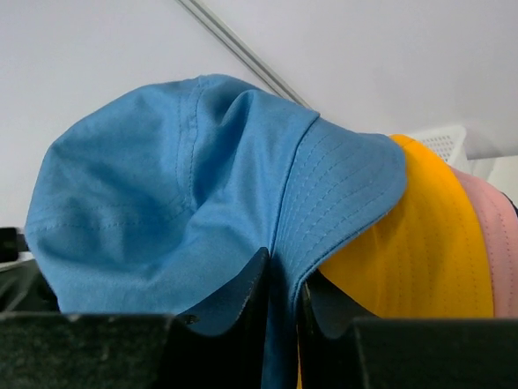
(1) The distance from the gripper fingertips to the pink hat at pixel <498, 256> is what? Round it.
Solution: Roughly 10 centimeters.
